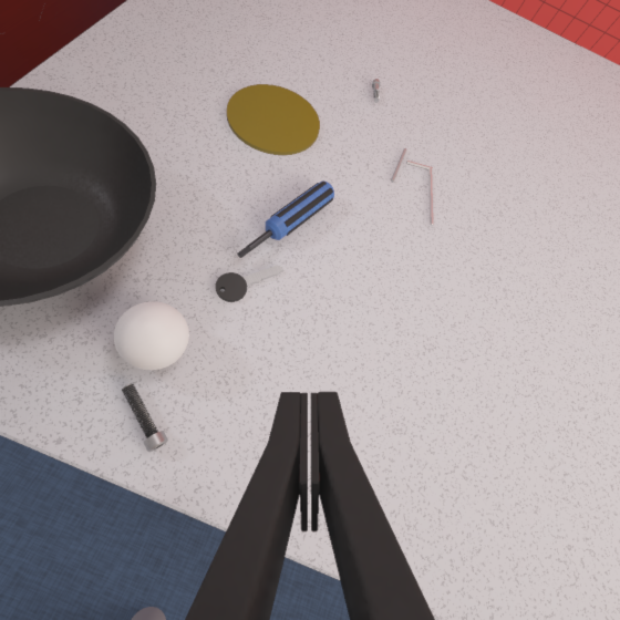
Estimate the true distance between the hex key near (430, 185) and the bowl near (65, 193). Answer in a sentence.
The distance separating the hex key near (430, 185) and the bowl near (65, 193) is roughly 32.1 centimeters.

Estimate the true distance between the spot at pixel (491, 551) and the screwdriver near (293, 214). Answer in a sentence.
The distance separating the spot at pixel (491, 551) and the screwdriver near (293, 214) is roughly 27.7 centimeters.

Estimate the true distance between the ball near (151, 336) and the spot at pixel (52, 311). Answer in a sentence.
The distance separating the ball near (151, 336) and the spot at pixel (52, 311) is roughly 8.8 centimeters.

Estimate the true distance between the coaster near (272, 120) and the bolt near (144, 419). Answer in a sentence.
The distance separating the coaster near (272, 120) and the bolt near (144, 419) is roughly 28.9 centimeters.

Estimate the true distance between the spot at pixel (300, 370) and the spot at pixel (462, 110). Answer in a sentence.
The distance separating the spot at pixel (300, 370) and the spot at pixel (462, 110) is roughly 38.0 centimeters.

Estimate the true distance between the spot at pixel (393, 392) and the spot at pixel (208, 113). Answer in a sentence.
The distance separating the spot at pixel (393, 392) and the spot at pixel (208, 113) is roughly 30.3 centimeters.

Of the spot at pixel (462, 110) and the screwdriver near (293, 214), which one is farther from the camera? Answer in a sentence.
Of the screwdriver near (293, 214) and the spot at pixel (462, 110), the more remote from the camera is the spot at pixel (462, 110).

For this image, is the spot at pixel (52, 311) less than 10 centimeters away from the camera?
no

